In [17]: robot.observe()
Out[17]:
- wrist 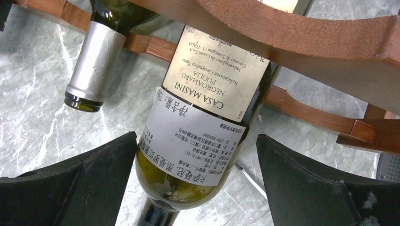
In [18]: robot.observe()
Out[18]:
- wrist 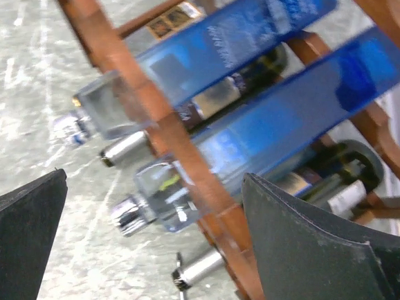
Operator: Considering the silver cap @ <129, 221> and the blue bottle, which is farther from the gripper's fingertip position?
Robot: blue bottle
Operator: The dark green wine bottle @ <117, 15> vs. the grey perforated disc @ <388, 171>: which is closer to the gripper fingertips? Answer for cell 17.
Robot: dark green wine bottle
